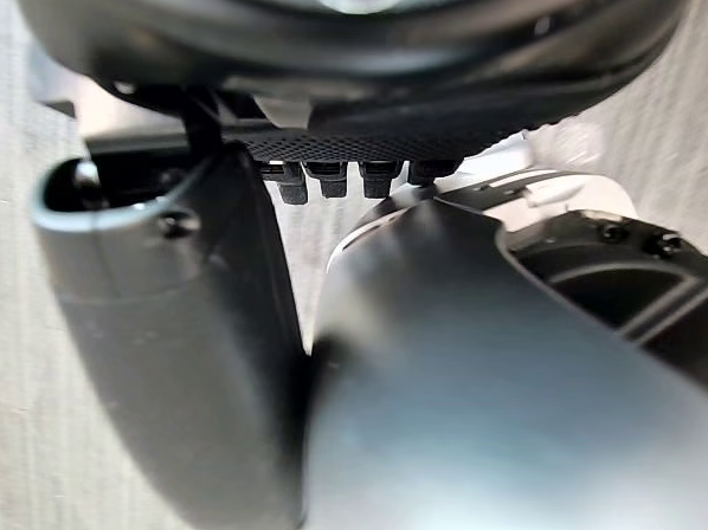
<question>the camera and the surface at (513, 153) more than 0.1 m apart? Format: JSON</question>
<answer>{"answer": true}</answer>
<question>the camera and the surface at (655, 246) more than 0.07 m apart? Format: JSON</question>
<answer>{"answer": true}</answer>
<question>the camera and the surface at (322, 453) more than 0.083 m apart? Format: JSON</question>
<answer>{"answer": false}</answer>
<question>the camera and the surface at (564, 230) more than 0.05 m apart? Format: JSON</question>
<answer>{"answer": true}</answer>
<question>the camera and the surface at (108, 153) more than 0.1 m apart? Format: JSON</question>
<answer>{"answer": false}</answer>
<question>the camera and the surface at (158, 456) more than 0.096 m apart? Format: JSON</question>
<answer>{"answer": false}</answer>
<question>What's the range from the camera to the surface at (489, 270)? In meters, please. Format: JSON</question>
<answer>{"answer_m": 0.088}</answer>
<question>Judging from the image, how far is the surface at (108, 153) from the surface at (489, 270)? In meters, please. Format: JSON</question>
<answer>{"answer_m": 0.080}</answer>
